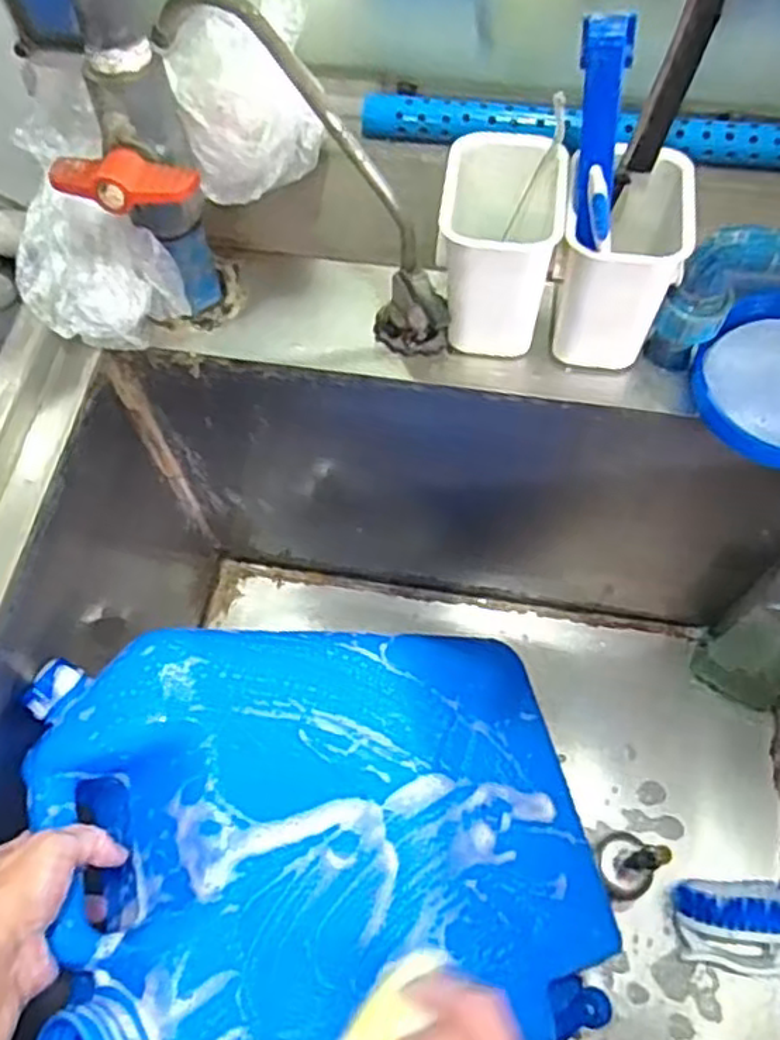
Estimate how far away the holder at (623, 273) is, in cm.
52.1
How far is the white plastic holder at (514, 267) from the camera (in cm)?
53.0
